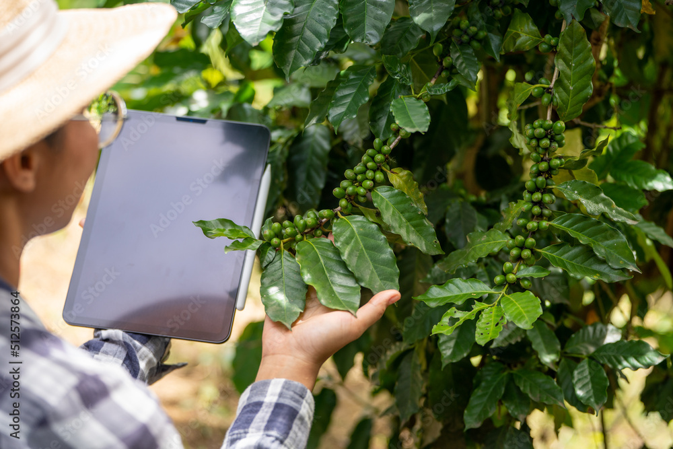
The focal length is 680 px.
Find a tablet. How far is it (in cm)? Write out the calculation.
Position in the image: (162, 231)
Endpoints: (128, 330), (213, 120)
Apparent span = √((213 - 128)² + (330 - 120)²) = 227 px
Physical span ≈ 26.2 cm
Distance from the camera = focal length · physical span / apparent span = 680 · 26.2 / 227 = 78.5 cm
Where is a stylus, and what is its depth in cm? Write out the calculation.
Position in the image: (256, 231)
Endpoints: (239, 309), (268, 165)
Apparent span = √((268 - 239)² + (309 - 165)²) = 147 px
Physical span ≈ 16.7 cm
Distance from the camera = focal length · physical span / apparent span = 680 · 16.7 / 147 = 77.3 cm
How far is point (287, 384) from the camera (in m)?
0.651
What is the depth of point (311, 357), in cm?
65.5
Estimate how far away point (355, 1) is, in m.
0.650
